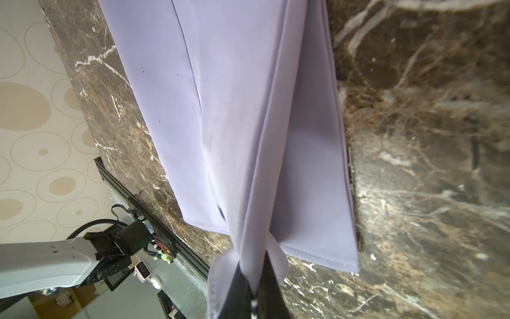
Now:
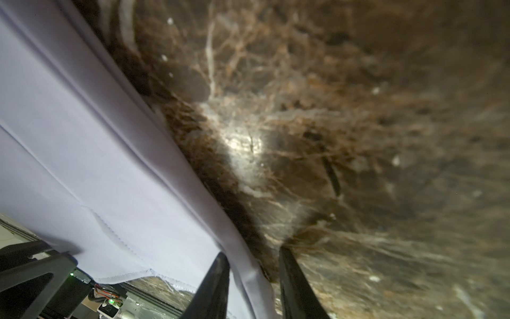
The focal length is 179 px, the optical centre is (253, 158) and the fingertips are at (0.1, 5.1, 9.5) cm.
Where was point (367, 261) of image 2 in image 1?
[481, 235]
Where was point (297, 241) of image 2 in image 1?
[412, 209]
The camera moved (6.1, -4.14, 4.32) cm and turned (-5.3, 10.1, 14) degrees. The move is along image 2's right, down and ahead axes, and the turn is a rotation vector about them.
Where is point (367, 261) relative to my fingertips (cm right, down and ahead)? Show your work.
In image 1: (481, 235)
Lens distortion: small
With the camera's turn undone = (481, 235) rotated by (5.3, -10.1, -14) degrees = (417, 162)
Shift in y = 162 - 261 = -99 px
Pixels from centre = 162 - 158 = 4 px
Depth = (focal length × move down - pixels from centre × move ahead) / shift = (179 × (-4.14) - 4 × 4.32) / (-99) = (-741.06 - 17.28) / (-99) = -758.34 / (-99) = 7.7 cm
Right of the camera ≈ 4.9 cm
Down from the camera ≈ 4.1 cm
From the fingertips = (right, down, depth) - fingertips = (4.9, 4.1, 7.7) - (0.1, 5.1, 9.5) = (4.8, -1.0, -1.8) cm
Between the fingers? maybe
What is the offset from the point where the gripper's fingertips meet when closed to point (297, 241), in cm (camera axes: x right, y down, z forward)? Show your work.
In image 1: (412, 209)
Lens distortion: small
With the camera's turn undone = (412, 209) rotated by (5.3, -10.1, -14) degrees = (366, 156)
Shift in y = 156 - 241 = -85 px
Pixels from centre = 156 - 158 = -2 px
Depth = (focal length × move down - pixels from centre × move ahead) / shift = (179 × (-4.14) - (-2) × 4.32) / (-85) = (-741.06 - (-8.64)) / (-85) = -732.42 / (-85) = 8.6 cm
Right of the camera ≈ 2.1 cm
Down from the camera ≈ 3.7 cm
From the fingertips = (right, down, depth) - fingertips = (2.1, 3.7, 8.6) - (0.1, 5.1, 9.5) = (2.0, -1.4, -0.9) cm
Between the fingers? maybe
